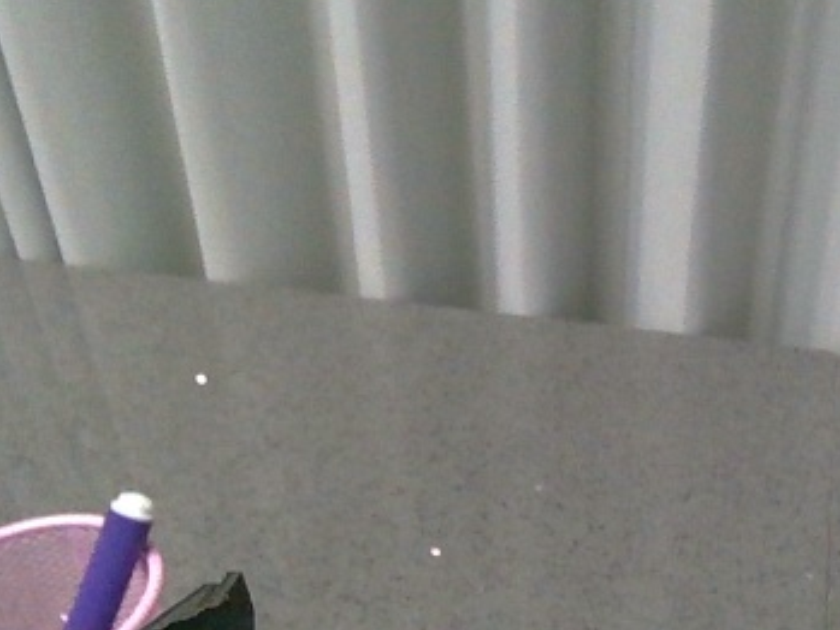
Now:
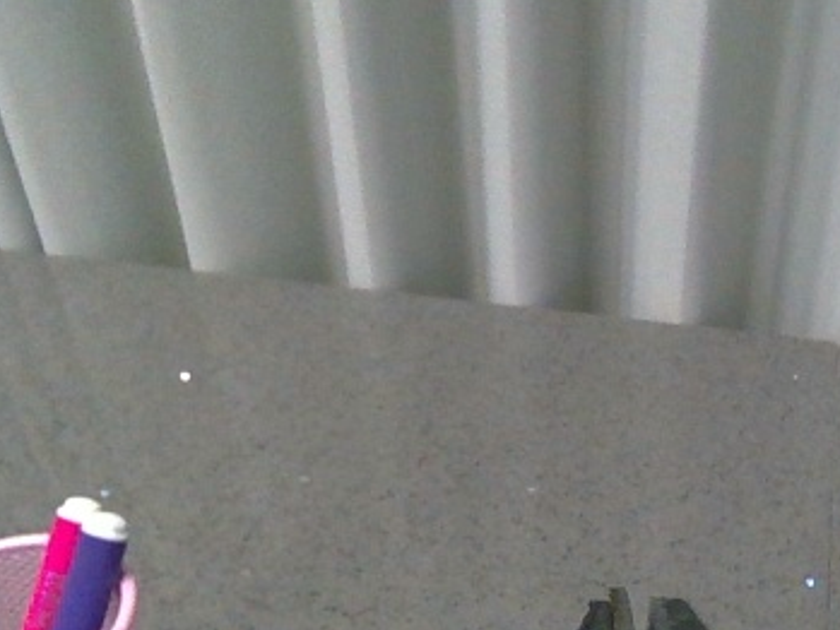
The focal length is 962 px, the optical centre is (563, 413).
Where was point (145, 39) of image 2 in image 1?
[167, 54]
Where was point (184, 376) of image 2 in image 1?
[199, 379]
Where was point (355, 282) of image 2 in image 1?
[366, 292]
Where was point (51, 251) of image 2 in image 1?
[70, 261]
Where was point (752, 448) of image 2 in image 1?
[753, 450]
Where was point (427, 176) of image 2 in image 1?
[437, 188]
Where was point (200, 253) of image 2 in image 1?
[216, 264]
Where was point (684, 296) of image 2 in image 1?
[688, 306]
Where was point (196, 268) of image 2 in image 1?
[211, 277]
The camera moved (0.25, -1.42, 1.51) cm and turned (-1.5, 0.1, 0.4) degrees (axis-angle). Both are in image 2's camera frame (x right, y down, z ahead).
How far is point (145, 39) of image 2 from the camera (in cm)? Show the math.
Match in image 1: (167, 54)
Lens distortion: small
With the camera's turn undone = (167, 54) rotated by (1.5, -0.1, -0.4) degrees = (158, 28)
Parallax in x = 158 - 145 = 13 px
Pixels from centre = 158 - 563 = -405 px
Depth = (focal length * move right - pixels from centre * move ahead) / parallax = (962 * 0.25 - (-405) * 1.51) / 13 = (240.5 - (-611.55)) / 13 = 852.05 / 13 = 65.5 cm
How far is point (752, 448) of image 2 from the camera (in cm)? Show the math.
Match in image 1: (753, 450)
Lens distortion: small
With the camera's turn undone = (753, 450) rotated by (1.5, -0.1, -0.4) degrees = (751, 423)
Parallax in y = 423 - 448 = -25 px
Pixels from centre = 423 - 413 = 10 px
Depth = (focal length * move down - pixels from centre * move ahead) / parallax = (962 * (-1.42) - 10 * 1.51) / (-25) = (-1366.04 - 15.1) / (-25) = -1381.14 / (-25) = 55.2 cm
